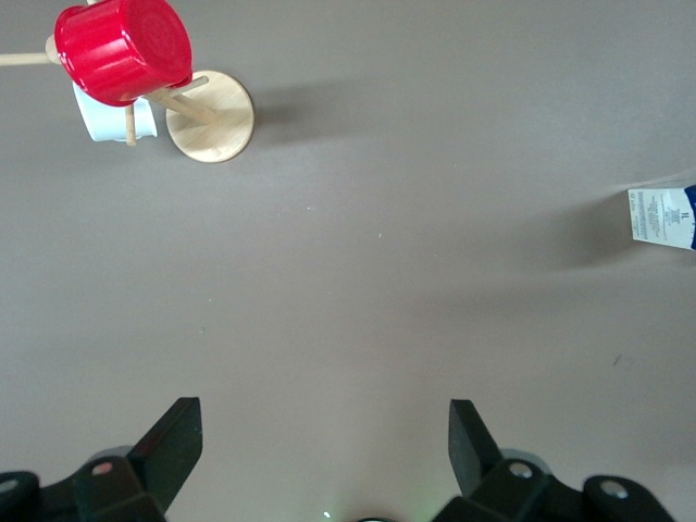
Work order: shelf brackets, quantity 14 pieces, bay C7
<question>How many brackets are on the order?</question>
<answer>The order lists 14 pieces.</answer>
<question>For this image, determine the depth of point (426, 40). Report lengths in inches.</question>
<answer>22.1 inches</answer>
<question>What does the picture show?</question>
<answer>It shows a gray surface with mugs on a wooden stand, part of a white and blue box, and two black gripper fingers.</answer>
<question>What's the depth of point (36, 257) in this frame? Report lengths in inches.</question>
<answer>25.7 inches</answer>
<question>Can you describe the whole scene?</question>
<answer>A mostly bare gray surface is seen from above, with a red mug and a pale mug on a wooden stand at the upper left. A white and blue box is partly in view at the right edge. Two black gripper fingers reach in from the bottom.</answer>
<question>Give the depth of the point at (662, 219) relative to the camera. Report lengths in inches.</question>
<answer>20.3 inches</answer>
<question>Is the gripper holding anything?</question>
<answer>No, nothing is held between the gripper's fingers.</answer>
